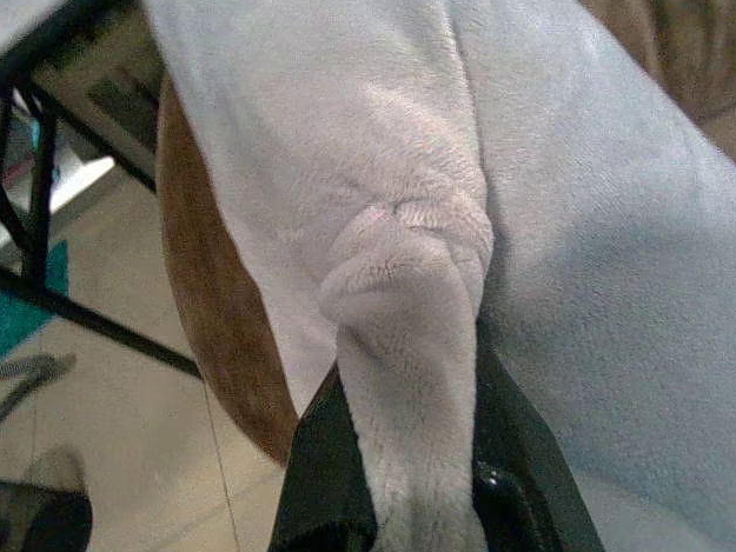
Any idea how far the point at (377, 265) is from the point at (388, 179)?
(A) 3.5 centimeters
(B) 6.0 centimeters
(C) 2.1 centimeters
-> C
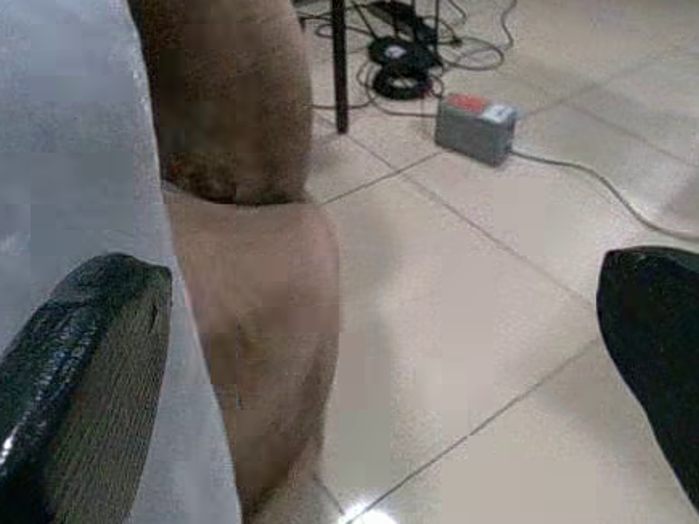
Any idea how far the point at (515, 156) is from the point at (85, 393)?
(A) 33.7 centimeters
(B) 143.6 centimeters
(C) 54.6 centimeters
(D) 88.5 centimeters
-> B
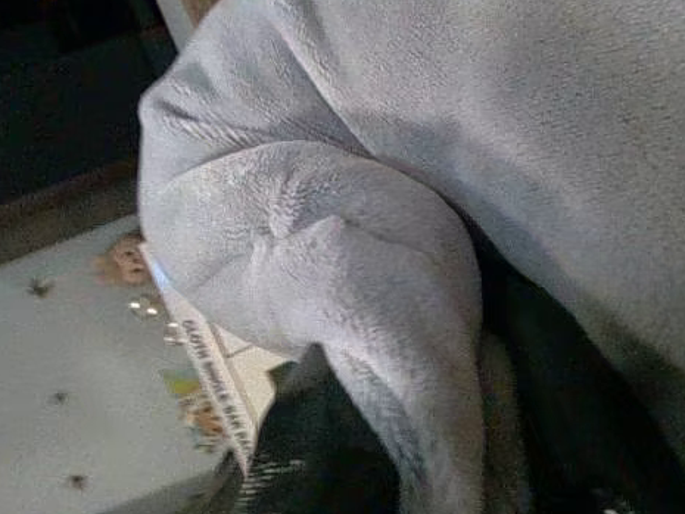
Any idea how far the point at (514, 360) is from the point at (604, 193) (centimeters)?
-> 2.5 centimeters
